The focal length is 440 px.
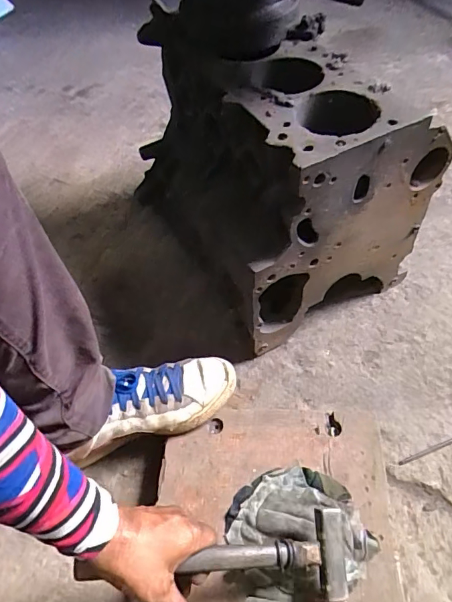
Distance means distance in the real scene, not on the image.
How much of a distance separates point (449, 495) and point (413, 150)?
424 millimetres

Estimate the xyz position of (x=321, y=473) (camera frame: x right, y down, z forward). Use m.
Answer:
(0.115, 0.210, 0.533)

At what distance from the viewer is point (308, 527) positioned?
492 millimetres

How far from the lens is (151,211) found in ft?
2.864

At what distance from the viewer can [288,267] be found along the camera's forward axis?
544 mm

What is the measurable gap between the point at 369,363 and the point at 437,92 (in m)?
0.799

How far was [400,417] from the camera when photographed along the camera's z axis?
60.6cm

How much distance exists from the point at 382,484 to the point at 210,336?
1.067 feet

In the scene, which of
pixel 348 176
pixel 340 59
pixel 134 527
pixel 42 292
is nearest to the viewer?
pixel 134 527

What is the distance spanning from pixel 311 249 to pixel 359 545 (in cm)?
34.0

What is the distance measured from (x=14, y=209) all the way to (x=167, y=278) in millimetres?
445

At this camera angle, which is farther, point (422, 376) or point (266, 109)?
point (422, 376)

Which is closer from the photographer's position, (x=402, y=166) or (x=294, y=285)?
(x=402, y=166)

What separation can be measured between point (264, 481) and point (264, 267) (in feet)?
0.848

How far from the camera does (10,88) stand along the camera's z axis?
142.6 centimetres

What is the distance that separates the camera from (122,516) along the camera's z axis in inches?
14.77

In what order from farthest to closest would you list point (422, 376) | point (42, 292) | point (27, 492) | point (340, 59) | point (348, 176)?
point (422, 376), point (340, 59), point (348, 176), point (42, 292), point (27, 492)

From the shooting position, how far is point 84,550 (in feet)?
1.129

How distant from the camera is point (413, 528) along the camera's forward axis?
0.530 metres

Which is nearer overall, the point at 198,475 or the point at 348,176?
the point at 348,176

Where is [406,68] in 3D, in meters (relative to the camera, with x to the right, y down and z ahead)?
(0.490, -0.633, 1.195)

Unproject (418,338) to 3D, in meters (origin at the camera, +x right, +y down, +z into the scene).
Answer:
(0.293, 0.058, 0.666)

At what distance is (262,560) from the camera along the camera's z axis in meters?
0.427
